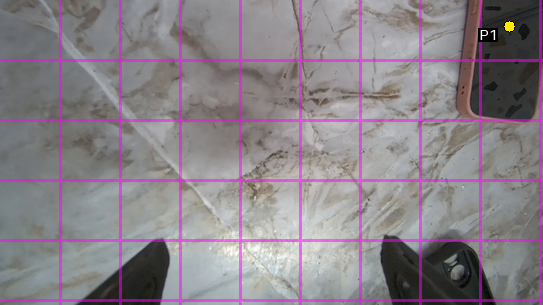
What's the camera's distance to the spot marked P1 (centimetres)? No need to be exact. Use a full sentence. From the viewpoint of this photo, the spot marked P1 is 18 centimetres away.
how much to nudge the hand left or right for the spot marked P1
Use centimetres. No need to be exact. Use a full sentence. The TCP must translate sideways to align with the spot marked P1, by 20 centimetres to the right.
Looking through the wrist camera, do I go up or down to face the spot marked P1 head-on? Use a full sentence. For the jaws to point directly at the spot marked P1, the camera frame direction is up.
